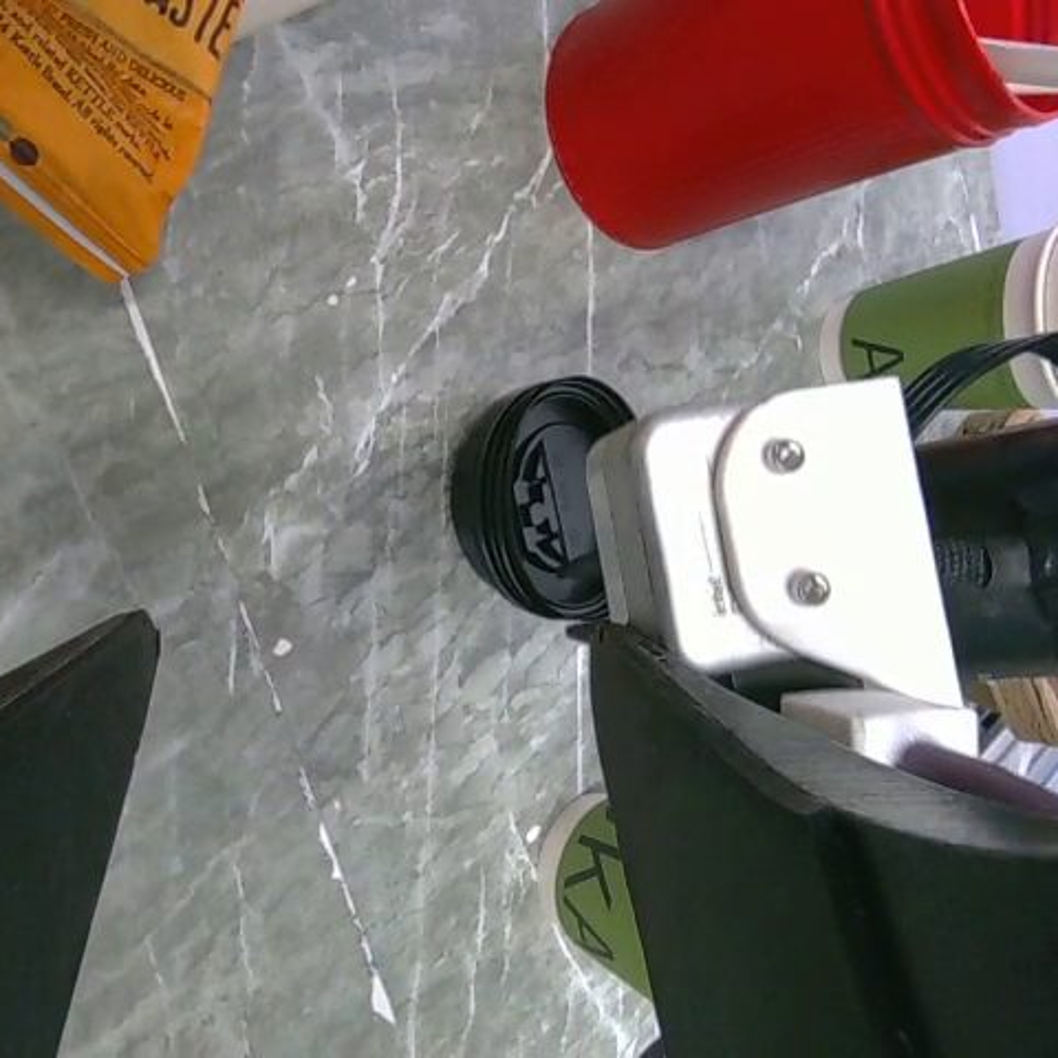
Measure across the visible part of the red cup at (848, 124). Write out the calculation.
Actual size ≈ 16.7 cm
Edges: (549, 124), (1037, 124)
Apparent size = 1037 - 549 = 488 px
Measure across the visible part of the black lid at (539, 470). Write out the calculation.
Actual size ≈ 8.4 cm
Edges: (520, 605), (552, 382)
Apparent size = √((552 - 520)² + (605 - 382)²) = 225 px
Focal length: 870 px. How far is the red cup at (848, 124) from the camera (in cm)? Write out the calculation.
Distance = focal length · actual size / apparent size = 870 · 16.7 / 488 = 29.8 cm
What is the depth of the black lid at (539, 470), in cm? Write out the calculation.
Distance = focal length · actual size / apparent size = 870 · 8.4 / 225 = 32.5 cm
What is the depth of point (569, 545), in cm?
33.2
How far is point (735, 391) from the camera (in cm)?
42.6
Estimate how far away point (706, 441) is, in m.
0.130
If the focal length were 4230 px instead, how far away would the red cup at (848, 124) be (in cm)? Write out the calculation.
Distance = focal length · actual size / apparent size = 4230 · 16.7 / 488 = 144.8 cm
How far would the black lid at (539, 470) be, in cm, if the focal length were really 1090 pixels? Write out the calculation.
Distance = focal length · actual size / apparent size = 1090 · 8.4 / 225 = 40.7 cm
